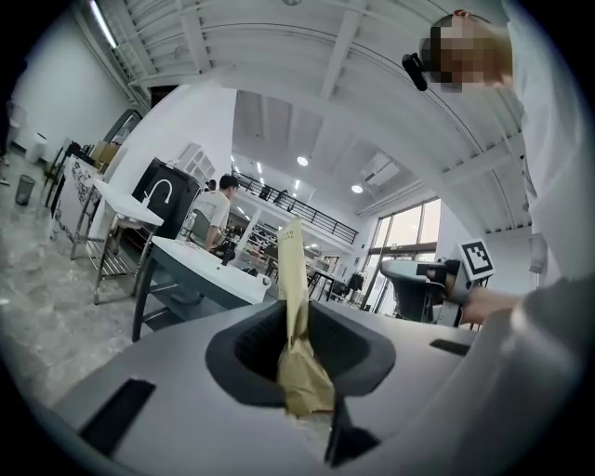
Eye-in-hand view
Report the depth value at the tan paper packet at 289,269. [meters] Just the number.
0.11

The surface at 287,142 is how far from the tan paper packet at 289,269 (meters)? Just the number.
6.87

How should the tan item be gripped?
Gently, to avoid crushing or tearing it.

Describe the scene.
A wide fisheye view shows a bright, white indoor space with a high ceiling, tall windows and an upper level with a railing. A tan, crumpled item stands near the dark gripper in the foreground, with a sink and faucet to the left. One person in a light shirt is in the background, and another with a blurred face leans in on the right near a black-and-white square marker.

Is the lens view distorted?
Yes, strong fisheye curvature with dark corners.

